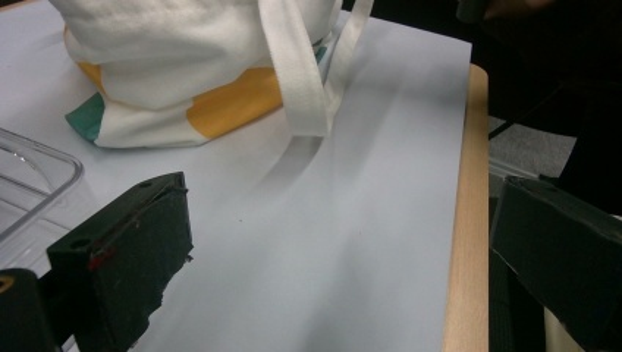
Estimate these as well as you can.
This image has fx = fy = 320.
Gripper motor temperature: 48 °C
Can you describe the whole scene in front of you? A white tabletop with a light wood edge fills most of the view, with a cloth bag resting toward the back and part of a clear plastic container at the left. Two dark gripper fingers reach in from the left and right sides. The area beyond the table on the right is mostly dark.
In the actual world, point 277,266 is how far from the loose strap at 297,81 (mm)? Roughly 106mm
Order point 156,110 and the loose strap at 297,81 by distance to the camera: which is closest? The loose strap at 297,81
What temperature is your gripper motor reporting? My gripper motor is reporting 48 °C.
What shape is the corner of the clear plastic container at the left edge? Rounded
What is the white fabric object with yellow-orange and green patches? It is a cloth bag.
